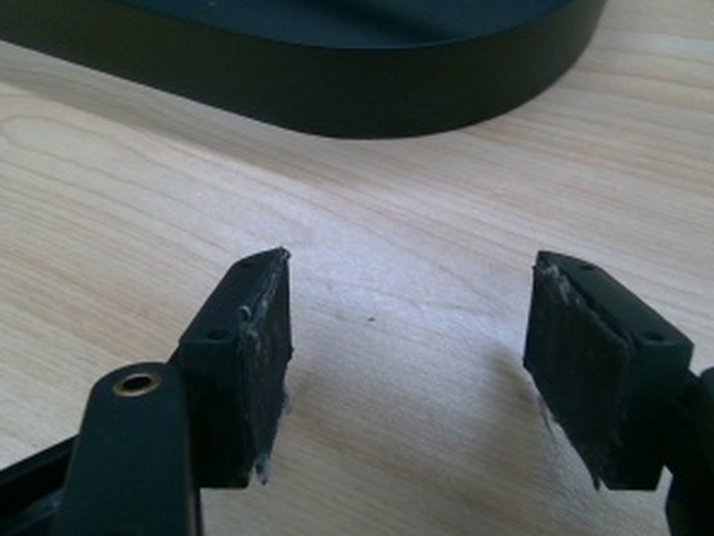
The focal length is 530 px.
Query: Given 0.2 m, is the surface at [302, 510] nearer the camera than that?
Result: yes
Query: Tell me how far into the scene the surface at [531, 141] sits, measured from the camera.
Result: 14.2 cm
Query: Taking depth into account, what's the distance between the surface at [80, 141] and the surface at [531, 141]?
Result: 12.6 cm
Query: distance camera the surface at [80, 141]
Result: 15.0 cm
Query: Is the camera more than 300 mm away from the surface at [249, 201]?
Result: no
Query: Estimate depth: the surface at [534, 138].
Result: 14.3 cm
